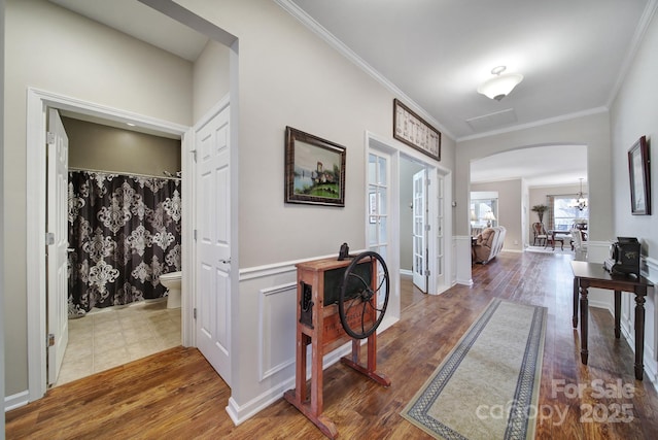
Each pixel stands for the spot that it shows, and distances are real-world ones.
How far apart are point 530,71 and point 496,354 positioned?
273cm

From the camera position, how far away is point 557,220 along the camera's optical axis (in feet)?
33.4

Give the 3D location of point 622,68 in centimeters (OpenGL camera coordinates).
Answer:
(282, 145, -242)

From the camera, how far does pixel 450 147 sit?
4370 mm

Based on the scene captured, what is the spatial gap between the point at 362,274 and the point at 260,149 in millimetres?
1042

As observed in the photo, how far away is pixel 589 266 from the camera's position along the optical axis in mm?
2481

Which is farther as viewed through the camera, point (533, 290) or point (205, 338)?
point (533, 290)

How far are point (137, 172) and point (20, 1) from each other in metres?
2.08

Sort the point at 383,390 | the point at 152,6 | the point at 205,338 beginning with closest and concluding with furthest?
the point at 152,6
the point at 383,390
the point at 205,338

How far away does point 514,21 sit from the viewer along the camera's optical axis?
73.7 inches

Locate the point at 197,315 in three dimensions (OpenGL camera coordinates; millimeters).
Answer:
(-1201, -871, -2276)

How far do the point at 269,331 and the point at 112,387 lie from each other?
47.7 inches

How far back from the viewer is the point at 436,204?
3908 millimetres

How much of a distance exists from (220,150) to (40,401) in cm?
202

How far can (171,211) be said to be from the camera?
145 inches

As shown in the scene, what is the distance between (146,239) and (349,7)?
3.65 metres

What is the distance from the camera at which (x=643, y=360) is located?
1969 millimetres

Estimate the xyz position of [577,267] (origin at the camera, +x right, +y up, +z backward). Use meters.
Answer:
(2.40, -0.46, -2.44)

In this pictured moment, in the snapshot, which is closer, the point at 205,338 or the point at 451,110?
the point at 205,338

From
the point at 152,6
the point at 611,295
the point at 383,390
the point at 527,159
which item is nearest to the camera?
the point at 152,6

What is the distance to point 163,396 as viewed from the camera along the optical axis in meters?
1.68

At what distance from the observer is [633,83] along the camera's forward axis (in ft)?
7.26
